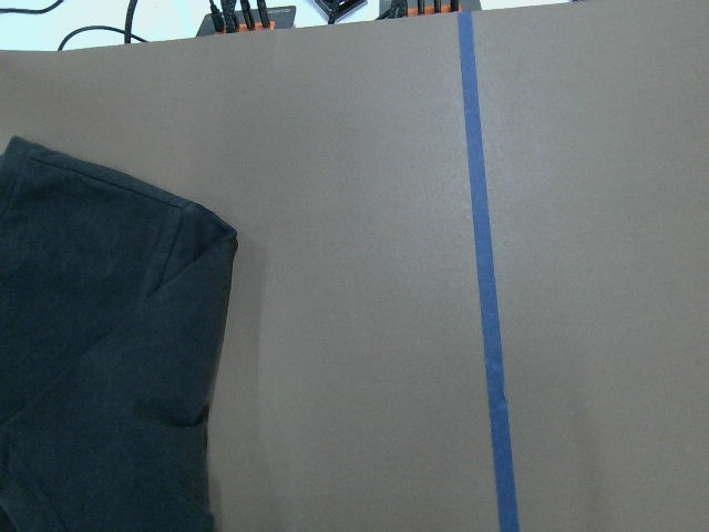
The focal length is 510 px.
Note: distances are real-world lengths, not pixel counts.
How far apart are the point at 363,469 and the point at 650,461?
0.151 m

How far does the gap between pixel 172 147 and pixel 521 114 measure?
240 millimetres

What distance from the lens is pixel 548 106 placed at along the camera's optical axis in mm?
339

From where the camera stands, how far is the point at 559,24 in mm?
358

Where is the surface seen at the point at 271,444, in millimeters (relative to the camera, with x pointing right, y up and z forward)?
(-48, -103, 291)

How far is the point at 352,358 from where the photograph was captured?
30.1 cm

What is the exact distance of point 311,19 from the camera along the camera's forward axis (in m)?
0.492

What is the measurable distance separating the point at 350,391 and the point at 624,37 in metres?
0.300

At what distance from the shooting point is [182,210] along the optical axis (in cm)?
33.6

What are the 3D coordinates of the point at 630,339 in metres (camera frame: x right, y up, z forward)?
(0.155, -0.042, 0.288)

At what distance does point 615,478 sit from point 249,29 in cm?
45.2

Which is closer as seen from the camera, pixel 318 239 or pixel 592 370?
pixel 592 370

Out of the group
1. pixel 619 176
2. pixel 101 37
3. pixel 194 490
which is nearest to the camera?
pixel 194 490

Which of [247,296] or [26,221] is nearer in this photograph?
[247,296]

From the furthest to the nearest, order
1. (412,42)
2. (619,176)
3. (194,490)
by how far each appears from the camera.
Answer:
(412,42)
(619,176)
(194,490)

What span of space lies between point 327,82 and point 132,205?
159 mm

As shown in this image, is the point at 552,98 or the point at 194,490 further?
the point at 552,98

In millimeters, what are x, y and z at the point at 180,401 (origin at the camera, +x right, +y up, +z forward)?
(-102, -80, 296)

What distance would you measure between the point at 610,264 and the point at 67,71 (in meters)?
0.409

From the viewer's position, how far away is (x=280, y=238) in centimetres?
33.1

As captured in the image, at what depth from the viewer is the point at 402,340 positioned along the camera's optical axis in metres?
0.301

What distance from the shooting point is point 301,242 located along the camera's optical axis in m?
0.328

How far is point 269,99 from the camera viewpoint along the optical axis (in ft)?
1.194
